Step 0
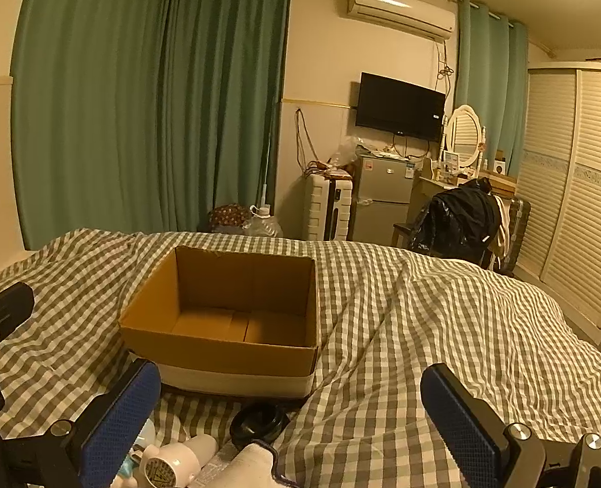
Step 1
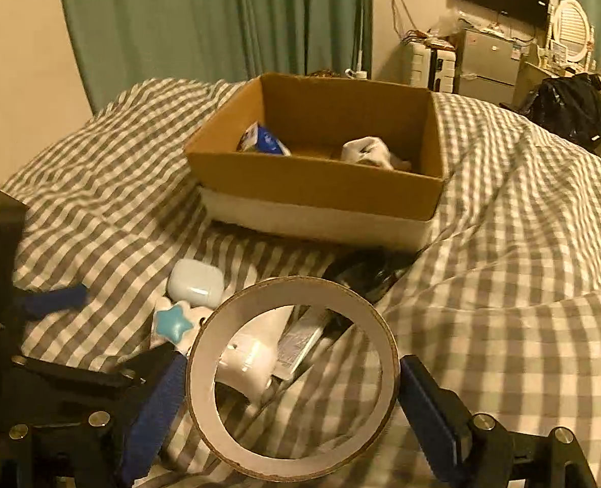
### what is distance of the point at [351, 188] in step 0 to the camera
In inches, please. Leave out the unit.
79.5

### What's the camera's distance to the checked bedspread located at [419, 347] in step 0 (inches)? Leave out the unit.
13.4

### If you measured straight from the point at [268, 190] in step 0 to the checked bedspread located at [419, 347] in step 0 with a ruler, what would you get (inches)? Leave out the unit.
86.2

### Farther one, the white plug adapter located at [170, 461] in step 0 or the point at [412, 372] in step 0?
point at [412, 372] in step 0

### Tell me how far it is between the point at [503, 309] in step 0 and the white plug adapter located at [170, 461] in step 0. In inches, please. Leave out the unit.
23.4

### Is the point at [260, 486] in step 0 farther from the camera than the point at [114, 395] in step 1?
Yes

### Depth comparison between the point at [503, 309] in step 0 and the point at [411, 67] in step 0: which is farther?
point at [411, 67] in step 0

